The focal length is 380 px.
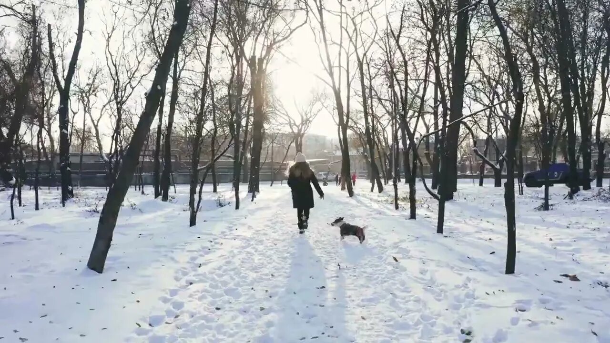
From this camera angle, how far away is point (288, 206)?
15242mm

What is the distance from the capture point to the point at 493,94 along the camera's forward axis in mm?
6961

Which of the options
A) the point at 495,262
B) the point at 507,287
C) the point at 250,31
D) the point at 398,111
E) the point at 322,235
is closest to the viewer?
the point at 507,287

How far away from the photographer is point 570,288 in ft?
15.6

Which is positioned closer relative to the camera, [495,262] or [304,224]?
[495,262]

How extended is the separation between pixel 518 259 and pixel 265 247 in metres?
4.38

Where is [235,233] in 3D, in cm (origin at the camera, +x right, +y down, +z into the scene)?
(-160, 142, 880)

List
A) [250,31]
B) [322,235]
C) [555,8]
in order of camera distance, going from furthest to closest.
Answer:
[250,31] > [555,8] > [322,235]

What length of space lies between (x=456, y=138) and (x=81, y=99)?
1018 inches

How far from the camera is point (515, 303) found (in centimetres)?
430

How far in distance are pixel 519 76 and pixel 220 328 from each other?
4.62 metres

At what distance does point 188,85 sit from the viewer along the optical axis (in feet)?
51.4

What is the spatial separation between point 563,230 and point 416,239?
3.40 m

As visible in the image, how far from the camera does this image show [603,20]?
1352cm

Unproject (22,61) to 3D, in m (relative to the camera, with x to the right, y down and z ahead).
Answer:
(-9.50, -3.71, 12.88)

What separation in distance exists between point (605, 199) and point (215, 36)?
15051 mm

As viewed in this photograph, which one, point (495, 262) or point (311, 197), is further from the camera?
point (311, 197)

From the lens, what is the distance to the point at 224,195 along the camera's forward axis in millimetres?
23328

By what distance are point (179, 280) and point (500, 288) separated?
420cm

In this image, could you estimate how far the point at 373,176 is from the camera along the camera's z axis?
84.2 ft

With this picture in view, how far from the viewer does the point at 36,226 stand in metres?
8.94

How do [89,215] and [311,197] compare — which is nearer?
[311,197]

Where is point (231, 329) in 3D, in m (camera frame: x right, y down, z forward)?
(-0.74, 1.60, 3.87)
